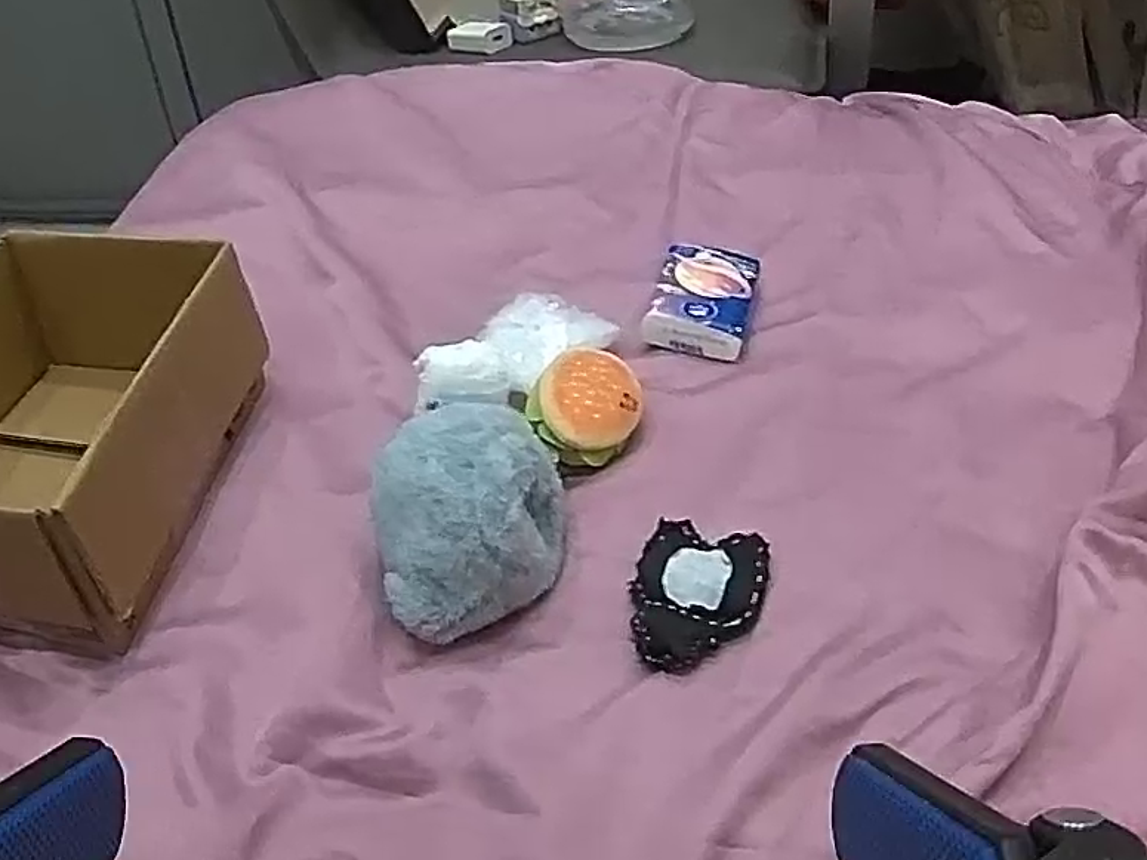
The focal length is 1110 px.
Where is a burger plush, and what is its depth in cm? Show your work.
Position in the image: (589, 406)
Endpoints: (554, 358), (621, 456)
Apparent span = √((621 − 554)² + (456 − 358)²) = 119 px
Actual span ≈ 5.4 cm
Distance from the camera = focal length × actual span ÷ apparent span = 1110 × 5.4 ÷ 119 = 50.4 cm
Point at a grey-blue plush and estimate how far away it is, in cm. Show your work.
Position in the image: (468, 529)
Endpoints: (449, 404), (487, 629)
Apparent span = √((487 − 449)² + (629 − 404)²) = 228 px
Actual span ≈ 9.0 cm
Distance from the camera = focal length × actual span ÷ apparent span = 1110 × 9.0 ÷ 228 = 43.8 cm
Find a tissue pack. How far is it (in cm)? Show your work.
Position in the image: (705, 302)
Endpoints: (654, 293), (754, 311)
Apparent span = √((754 − 654)² + (311 − 293)²) = 102 px
Actual span ≈ 5.2 cm
Distance from the camera = focal length × actual span ÷ apparent span = 1110 × 5.2 ÷ 102 = 56.6 cm
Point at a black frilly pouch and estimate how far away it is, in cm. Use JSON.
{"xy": [700, 595], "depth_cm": 42.1}
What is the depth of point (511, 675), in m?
0.431
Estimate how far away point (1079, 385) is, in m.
0.489
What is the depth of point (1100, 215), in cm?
57.9
